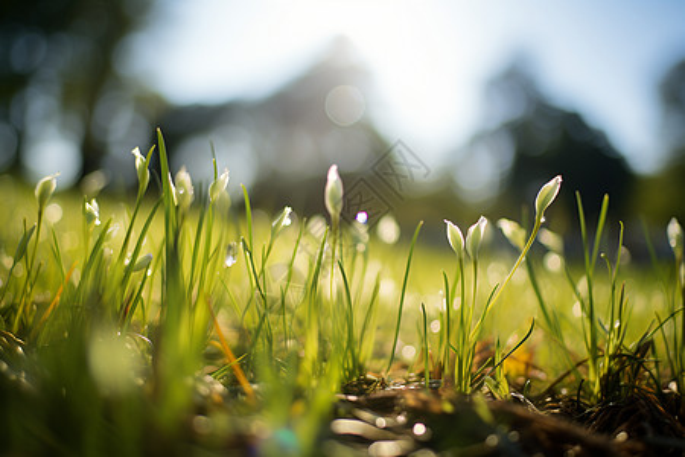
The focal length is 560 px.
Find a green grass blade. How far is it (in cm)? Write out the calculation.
Pixel: (402, 294)
Opposite edges: (388, 372), (420, 221)
Apparent size = sqrt((420 - 388)^2 + (372 - 221)^2) = 154 px
Real size ≈ 6.3 cm
Depth = focal length * real size / apparent size = 560 * 6.3 / 154 = 22.9 cm
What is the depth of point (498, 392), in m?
0.226
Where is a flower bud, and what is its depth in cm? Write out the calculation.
Pixel: (334, 194)
Opposite edges: (334, 165), (334, 223)
Apparent size = 223 - 165 = 58 px
Real size ≈ 2.4 cm
Depth = focal length * real size / apparent size = 560 * 2.4 / 58 = 23.2 cm
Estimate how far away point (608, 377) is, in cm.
24.5
